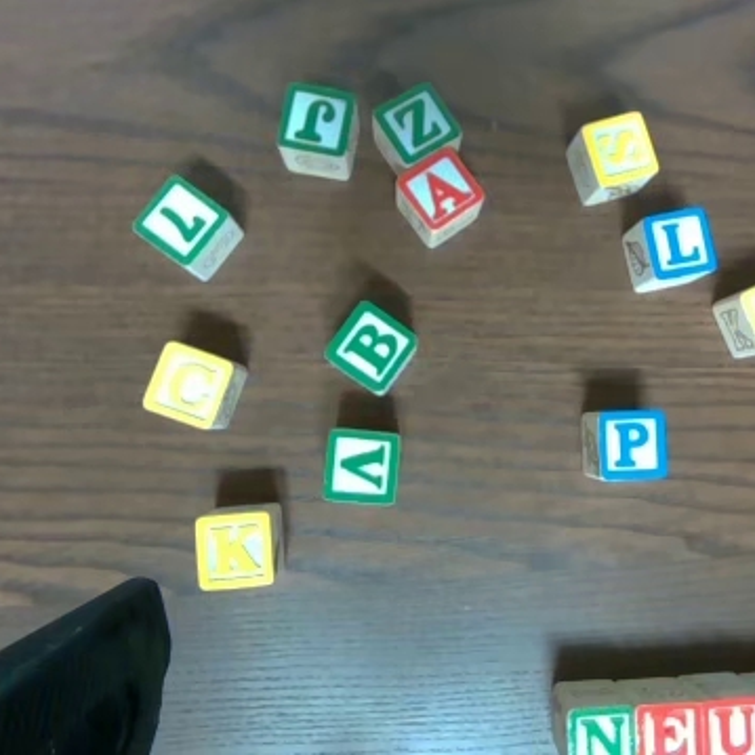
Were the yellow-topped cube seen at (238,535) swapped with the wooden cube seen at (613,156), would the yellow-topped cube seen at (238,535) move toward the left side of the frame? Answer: No
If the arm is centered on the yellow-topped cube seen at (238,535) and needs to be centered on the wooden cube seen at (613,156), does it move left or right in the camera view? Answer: Right
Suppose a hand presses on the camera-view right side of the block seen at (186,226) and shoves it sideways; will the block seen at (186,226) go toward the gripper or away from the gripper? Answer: Away from the gripper
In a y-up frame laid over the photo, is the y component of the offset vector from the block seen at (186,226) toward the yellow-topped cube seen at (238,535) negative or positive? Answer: Negative
